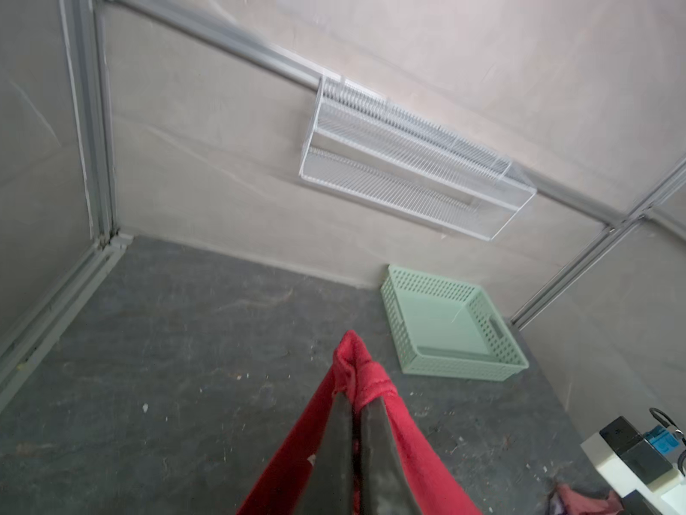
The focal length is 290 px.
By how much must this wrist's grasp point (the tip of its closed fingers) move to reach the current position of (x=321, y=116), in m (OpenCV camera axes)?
(-0.039, -0.264, 0.373)

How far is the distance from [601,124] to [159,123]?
0.895 m

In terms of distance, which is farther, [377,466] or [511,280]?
[511,280]

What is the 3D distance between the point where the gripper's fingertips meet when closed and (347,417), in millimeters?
18

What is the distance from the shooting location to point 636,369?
66.9 cm

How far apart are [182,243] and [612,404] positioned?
1105 mm

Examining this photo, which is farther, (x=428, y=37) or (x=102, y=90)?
(x=102, y=90)

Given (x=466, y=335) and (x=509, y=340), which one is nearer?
(x=509, y=340)

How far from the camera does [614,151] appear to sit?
24.26 inches

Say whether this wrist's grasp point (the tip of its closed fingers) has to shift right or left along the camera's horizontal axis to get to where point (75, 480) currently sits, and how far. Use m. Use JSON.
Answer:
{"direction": "left", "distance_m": 0.320}

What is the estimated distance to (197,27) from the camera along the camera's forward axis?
1.477ft

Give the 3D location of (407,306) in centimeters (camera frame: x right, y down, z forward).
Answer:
(18.1, 12.5, 79.9)

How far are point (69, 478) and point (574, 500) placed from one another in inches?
31.39

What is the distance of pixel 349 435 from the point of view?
0.241 ft

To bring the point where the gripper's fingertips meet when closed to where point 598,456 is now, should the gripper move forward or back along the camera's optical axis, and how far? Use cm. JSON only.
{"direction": "forward", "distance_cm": 14.1}

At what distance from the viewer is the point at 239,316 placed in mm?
595

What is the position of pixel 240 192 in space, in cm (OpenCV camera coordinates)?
(-21.9, -13.4, 63.1)

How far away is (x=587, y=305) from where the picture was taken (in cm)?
79.3

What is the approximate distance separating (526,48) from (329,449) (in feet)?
2.169

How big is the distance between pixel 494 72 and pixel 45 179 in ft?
2.546

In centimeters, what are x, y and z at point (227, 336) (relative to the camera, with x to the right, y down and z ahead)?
(-21.4, 13.6, 55.7)

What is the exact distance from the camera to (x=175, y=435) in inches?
16.92

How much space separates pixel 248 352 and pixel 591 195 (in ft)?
2.842

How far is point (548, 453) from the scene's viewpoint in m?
0.638

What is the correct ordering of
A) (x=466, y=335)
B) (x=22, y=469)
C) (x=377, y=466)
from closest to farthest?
(x=377, y=466) < (x=22, y=469) < (x=466, y=335)

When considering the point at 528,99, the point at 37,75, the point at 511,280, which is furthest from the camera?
the point at 511,280

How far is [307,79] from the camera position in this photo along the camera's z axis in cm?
49.2
